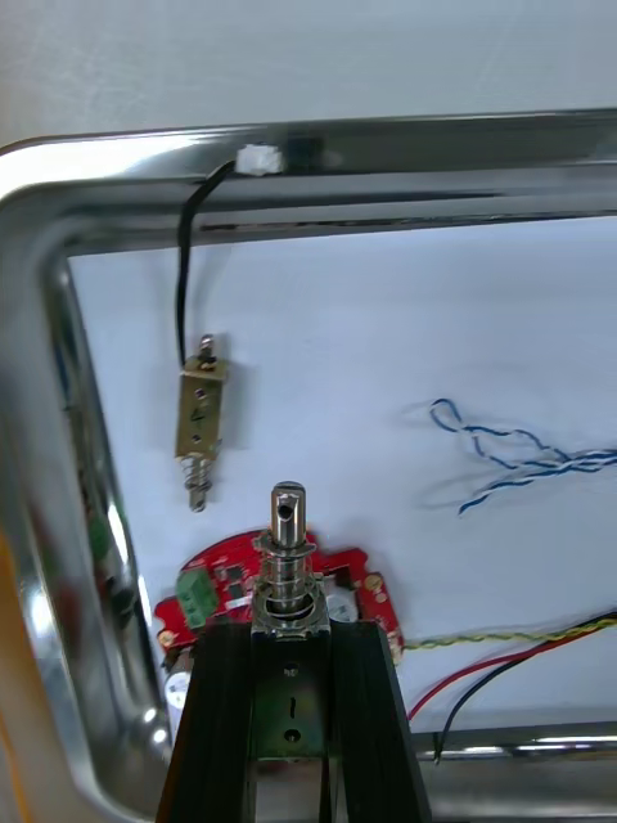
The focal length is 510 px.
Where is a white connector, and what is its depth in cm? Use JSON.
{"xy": [261, 160], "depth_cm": 11.9}
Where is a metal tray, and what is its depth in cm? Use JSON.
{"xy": [386, 138], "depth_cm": 11.7}
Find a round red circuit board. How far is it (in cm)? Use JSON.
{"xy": [212, 593], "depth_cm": 18.7}
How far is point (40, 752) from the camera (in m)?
0.22
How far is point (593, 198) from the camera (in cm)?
14.6
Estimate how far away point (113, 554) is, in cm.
18.5
